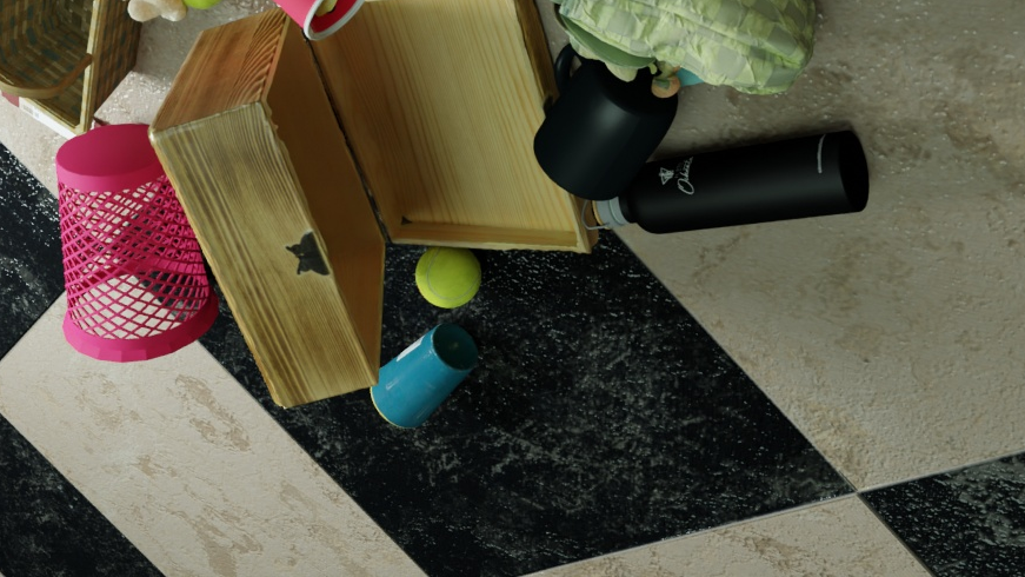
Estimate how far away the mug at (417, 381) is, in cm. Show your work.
Edge pixels: (464, 329), (382, 417)
Physical size across the line of sight ~ 13.1 cm
Apparent size = sqrt((464 - 382)**2 + (417 - 329)**2) = 120 px
Focal length ~ 1080 px
Depth = focal length * physical size / apparent size = 1080 * 13.1 / 120 = 117.9 cm
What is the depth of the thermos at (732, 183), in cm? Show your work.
Edge pixels: (595, 203), (868, 169)
Physical size across the line of sight ~ 22.0 cm
Apparent size = sqrt((868 - 595)**2 + (203 - 169)**2) = 275 px
Depth = focal length * physical size / apparent size = 1080 * 22.0 / 275 = 86.4 cm
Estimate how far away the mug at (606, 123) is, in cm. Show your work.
Edge pixels: (641, 69), (601, 201)
Physical size across the line of sight ~ 10.9 cm
Apparent size = sqrt((641 - 601)**2 + (201 - 69)**2) = 138 px
Depth = focal length * physical size / apparent size = 1080 * 10.9 / 138 = 85.3 cm
